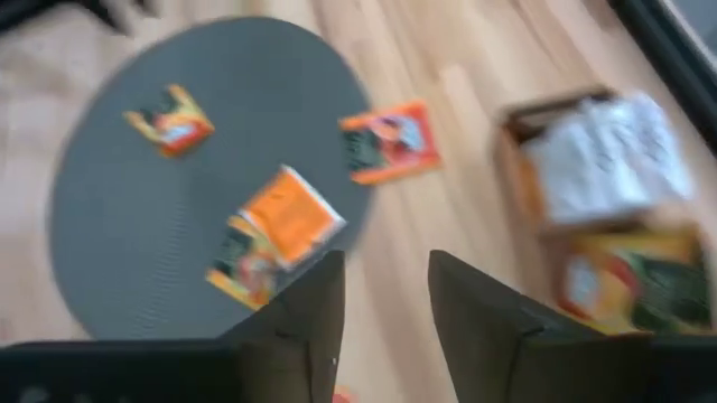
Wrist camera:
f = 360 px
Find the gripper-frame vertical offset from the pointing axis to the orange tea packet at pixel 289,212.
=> It's 6.6 centimeters down in the gripper's frame.
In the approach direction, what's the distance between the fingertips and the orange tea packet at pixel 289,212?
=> Something like 20.6 centimeters.
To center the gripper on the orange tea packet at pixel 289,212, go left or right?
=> Looks like left.
